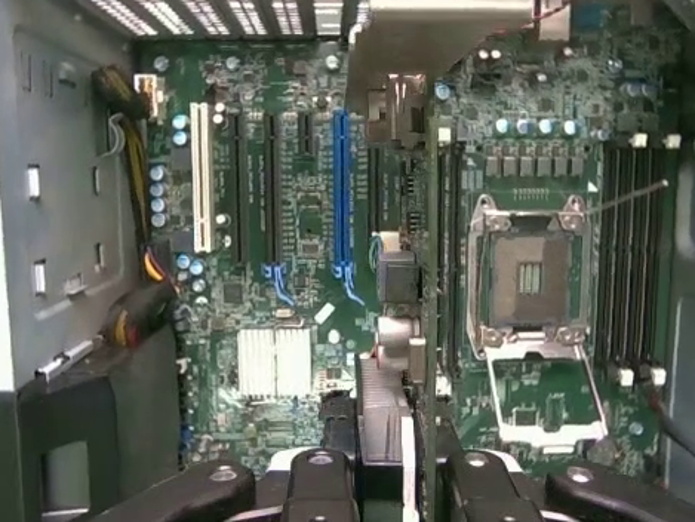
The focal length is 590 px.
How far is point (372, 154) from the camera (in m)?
0.34
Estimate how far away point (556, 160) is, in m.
0.35
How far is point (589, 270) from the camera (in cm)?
36.2
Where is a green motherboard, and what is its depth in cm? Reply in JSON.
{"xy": [276, 315], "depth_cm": 35.8}
